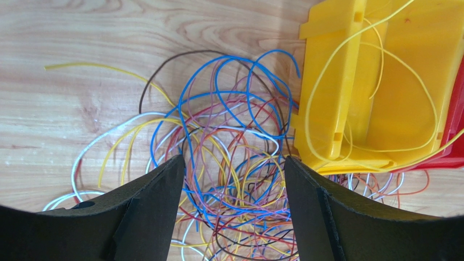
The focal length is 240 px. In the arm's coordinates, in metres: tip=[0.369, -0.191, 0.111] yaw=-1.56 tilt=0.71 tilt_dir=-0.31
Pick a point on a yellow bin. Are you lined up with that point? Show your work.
Yellow bin: at (381, 109)
Where the gripper would land, going straight down: (210, 132)
Error right in the image ≈ 0.193 m
Error up in the image ≈ 0.021 m
Image right, in the arm's axes = (cos(yaw), sin(yaw)) = (cos(-1.56), sin(-1.56)) = (0.011, -1.000)
Image up, in the arm's axes = (-sin(yaw), cos(yaw)) = (1.000, 0.011)
Move = error right × image right + error up × image up = 0.193 × (0.011, -1.000) + 0.021 × (1.000, 0.011) = (0.023, -0.193) m
Goal = tip + move = (0.369, -0.191) + (0.023, -0.193) = (0.392, -0.384) m
Distance to move = √(0.023² + (-0.193)²) = 0.194 m
Lined up (within 0.02 m)? 0.194 ≥ 0.02, so no
